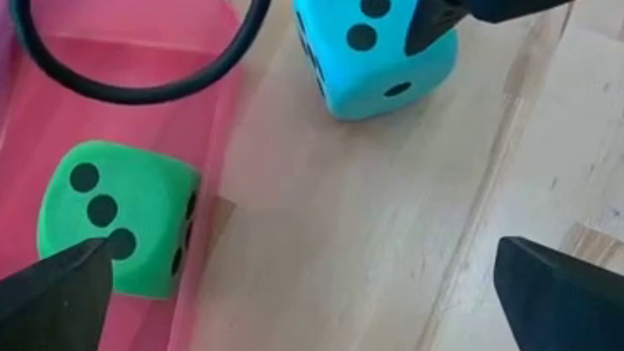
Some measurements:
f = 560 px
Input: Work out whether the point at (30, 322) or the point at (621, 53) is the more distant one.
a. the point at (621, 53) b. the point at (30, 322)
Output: a.
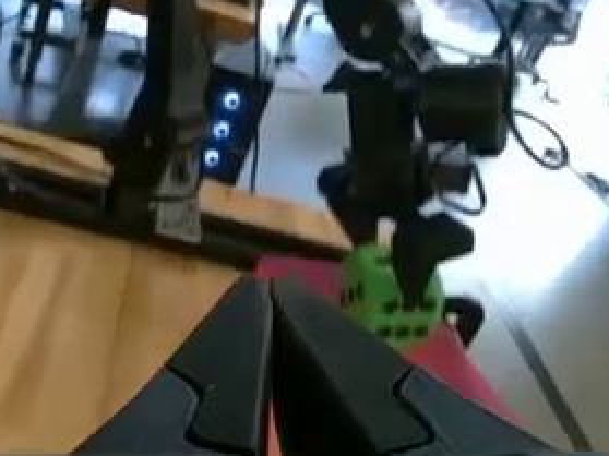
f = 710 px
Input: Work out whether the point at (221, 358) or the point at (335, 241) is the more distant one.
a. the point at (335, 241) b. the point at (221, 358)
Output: a.
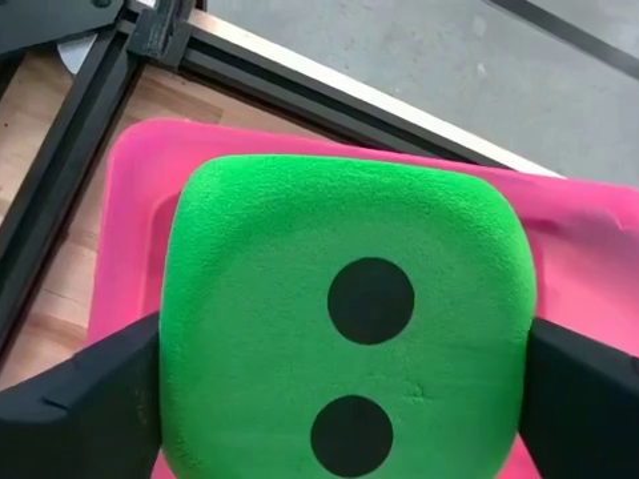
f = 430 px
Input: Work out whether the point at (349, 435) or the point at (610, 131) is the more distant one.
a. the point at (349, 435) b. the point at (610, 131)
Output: b.
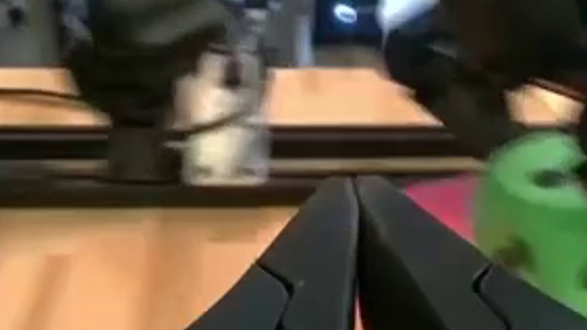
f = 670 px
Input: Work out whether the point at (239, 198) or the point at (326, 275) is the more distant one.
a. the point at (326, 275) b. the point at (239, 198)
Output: b.
